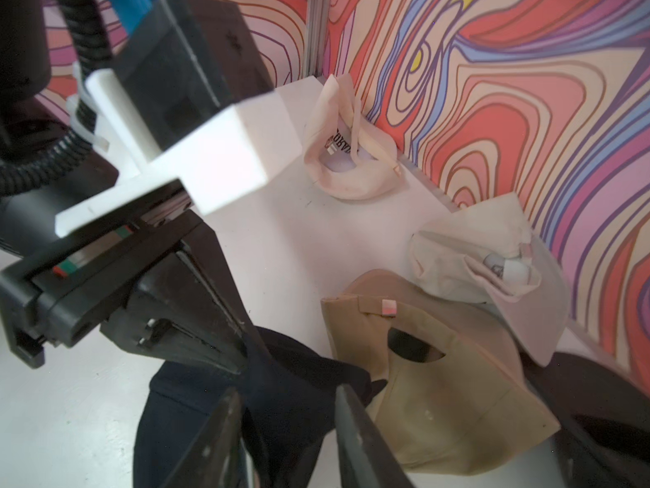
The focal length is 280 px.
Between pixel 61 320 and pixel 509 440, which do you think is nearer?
pixel 61 320

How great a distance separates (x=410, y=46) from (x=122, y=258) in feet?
1.84

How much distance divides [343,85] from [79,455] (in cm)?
59.4

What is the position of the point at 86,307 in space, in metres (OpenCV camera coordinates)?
(-0.086, 0.021, 0.090)

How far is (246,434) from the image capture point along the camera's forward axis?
0.11 m

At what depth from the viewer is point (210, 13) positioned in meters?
0.06

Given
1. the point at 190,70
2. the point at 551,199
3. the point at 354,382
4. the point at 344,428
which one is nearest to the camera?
the point at 190,70

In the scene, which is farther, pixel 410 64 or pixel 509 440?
pixel 410 64

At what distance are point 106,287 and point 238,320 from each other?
0.06m

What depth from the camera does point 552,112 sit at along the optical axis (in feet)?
1.29

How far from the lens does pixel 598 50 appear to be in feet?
1.12

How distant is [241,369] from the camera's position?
0.14 meters

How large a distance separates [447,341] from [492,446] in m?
0.09

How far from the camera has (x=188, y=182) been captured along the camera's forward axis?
7.3 cm

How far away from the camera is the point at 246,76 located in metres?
0.07

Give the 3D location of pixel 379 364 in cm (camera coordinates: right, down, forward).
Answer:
(5.5, 11.7, 30.0)

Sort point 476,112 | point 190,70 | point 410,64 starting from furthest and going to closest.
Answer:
point 410,64
point 476,112
point 190,70

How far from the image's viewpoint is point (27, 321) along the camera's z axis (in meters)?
0.09

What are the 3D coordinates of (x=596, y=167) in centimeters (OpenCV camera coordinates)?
(32.5, -8.6, 38.2)

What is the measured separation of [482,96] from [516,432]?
408 mm

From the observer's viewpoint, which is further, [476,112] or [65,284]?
[476,112]

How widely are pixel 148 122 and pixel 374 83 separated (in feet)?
2.01

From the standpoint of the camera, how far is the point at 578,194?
406mm
